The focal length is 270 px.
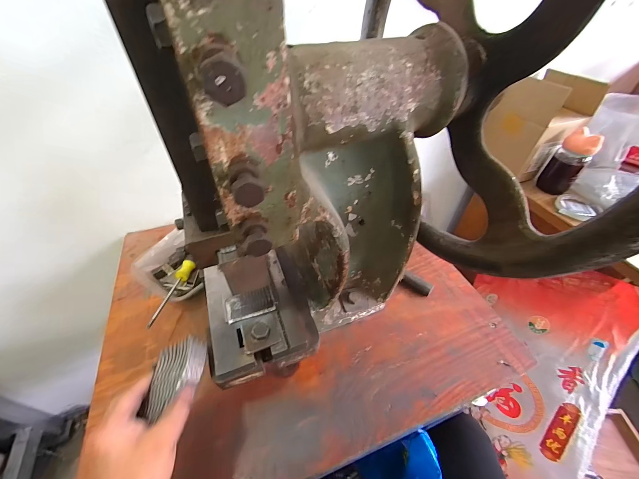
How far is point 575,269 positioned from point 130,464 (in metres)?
0.39

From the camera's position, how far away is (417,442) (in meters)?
0.51

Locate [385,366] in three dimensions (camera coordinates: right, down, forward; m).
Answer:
(0.094, 0.181, 0.386)

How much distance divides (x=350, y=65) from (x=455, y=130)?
0.525 feet

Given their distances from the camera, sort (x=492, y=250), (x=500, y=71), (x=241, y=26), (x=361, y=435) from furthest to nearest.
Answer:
(x=361, y=435) > (x=492, y=250) > (x=500, y=71) > (x=241, y=26)

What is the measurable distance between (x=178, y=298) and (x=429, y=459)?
51.6 centimetres

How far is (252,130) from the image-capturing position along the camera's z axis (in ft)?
0.50

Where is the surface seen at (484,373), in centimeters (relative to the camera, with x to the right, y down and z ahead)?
(23.5, 19.2, 38.6)

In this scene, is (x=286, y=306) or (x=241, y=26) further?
(x=286, y=306)

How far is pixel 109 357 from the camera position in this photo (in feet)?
1.26

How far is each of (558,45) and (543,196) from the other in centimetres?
59.3

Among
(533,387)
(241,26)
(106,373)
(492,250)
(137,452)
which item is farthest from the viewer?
(533,387)

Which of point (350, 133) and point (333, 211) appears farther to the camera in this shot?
point (333, 211)

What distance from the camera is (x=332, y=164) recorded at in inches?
11.16

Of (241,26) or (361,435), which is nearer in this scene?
(241,26)

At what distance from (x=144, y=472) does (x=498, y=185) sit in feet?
1.32

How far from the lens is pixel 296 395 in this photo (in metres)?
0.36

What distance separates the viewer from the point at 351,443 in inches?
12.88

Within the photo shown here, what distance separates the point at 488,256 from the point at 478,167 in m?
0.10

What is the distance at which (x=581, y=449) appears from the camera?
0.60m

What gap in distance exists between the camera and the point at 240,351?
0.30 m

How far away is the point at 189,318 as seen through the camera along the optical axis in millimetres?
437

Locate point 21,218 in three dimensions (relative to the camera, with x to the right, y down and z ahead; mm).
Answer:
(-576, -40, 521)
